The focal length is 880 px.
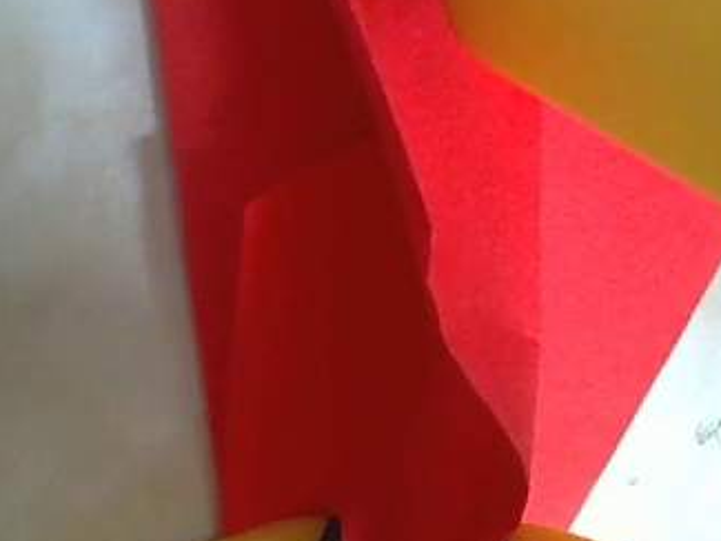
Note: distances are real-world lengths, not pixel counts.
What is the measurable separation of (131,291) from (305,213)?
1.6 centimetres

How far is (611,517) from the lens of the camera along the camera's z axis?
5.46 inches

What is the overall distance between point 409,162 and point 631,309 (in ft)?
0.17

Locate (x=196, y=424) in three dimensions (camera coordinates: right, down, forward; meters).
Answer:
(-0.015, 0.014, 0.080)

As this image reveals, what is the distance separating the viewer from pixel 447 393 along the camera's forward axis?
0.09 meters

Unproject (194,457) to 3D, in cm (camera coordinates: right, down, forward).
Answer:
(-1.5, 1.7, 8.1)

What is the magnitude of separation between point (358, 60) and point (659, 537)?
0.379 ft

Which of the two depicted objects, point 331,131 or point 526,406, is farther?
point 526,406

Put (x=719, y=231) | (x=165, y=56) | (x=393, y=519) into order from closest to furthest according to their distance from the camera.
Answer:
(x=165, y=56) < (x=393, y=519) < (x=719, y=231)

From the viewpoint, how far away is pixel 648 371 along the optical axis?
5.13 inches

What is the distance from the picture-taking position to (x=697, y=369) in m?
0.14

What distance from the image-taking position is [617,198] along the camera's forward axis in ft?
0.35

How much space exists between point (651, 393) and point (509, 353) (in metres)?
0.04

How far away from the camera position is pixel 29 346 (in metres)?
0.07

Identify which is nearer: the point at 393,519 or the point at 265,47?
the point at 265,47

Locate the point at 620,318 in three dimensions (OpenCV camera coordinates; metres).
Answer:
(0.036, 0.007, 0.119)

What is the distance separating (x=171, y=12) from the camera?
65 millimetres

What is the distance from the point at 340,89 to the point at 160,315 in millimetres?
24

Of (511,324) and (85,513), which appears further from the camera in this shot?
(511,324)

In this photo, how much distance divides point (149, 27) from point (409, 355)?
0.138 feet

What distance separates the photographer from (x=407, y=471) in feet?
0.31

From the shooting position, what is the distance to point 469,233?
3.58 inches

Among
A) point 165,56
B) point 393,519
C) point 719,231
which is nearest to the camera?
point 165,56
